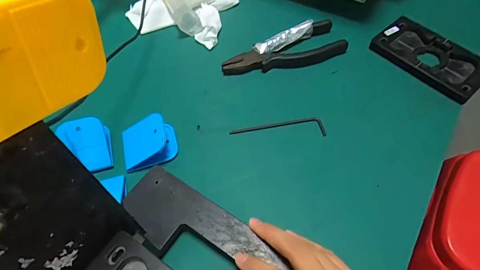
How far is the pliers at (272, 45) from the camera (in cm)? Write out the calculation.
Opposite edges: (221, 69), (331, 26)
Physical span parallel to the image plane ≈ 15.1 cm
Span in pixels = √((331 - 221)² + (69 - 26)²) = 118 px
Focal length ≈ 320 px
Distance from the camera = focal length × physical span / span in pixels = 320 × 15.1 / 118 = 40.9 cm
